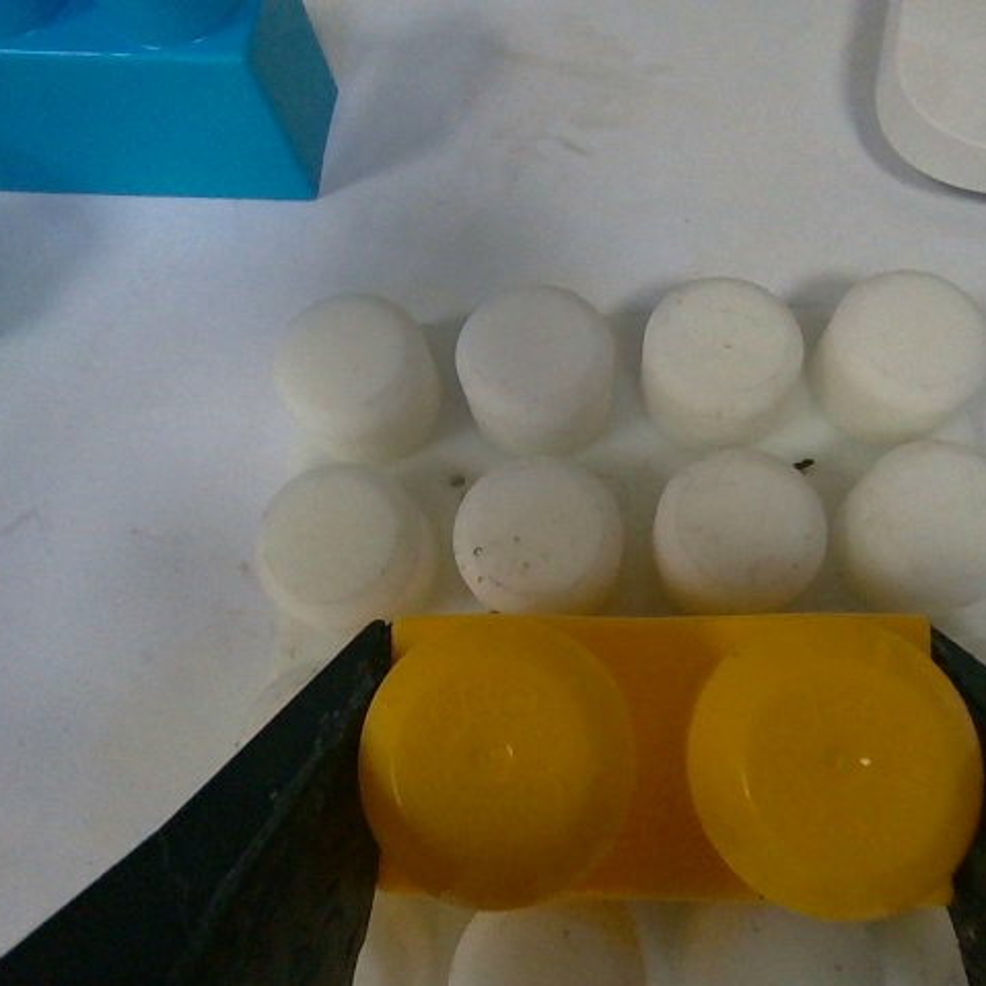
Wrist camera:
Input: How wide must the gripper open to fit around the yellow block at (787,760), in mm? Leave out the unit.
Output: 29
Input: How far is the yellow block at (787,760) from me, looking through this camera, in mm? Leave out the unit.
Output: 71
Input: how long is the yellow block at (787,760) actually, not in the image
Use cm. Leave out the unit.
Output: 5.6
